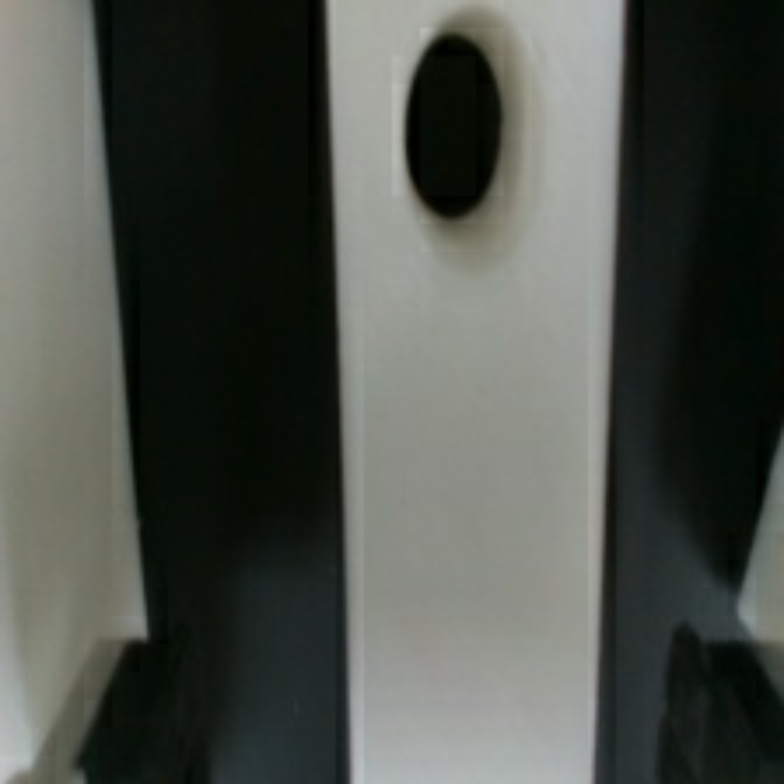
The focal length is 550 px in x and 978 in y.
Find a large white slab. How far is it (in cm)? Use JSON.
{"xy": [474, 355], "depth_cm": 6.4}
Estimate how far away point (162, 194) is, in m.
0.089
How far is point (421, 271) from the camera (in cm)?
6.3
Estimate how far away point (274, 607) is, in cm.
10.0
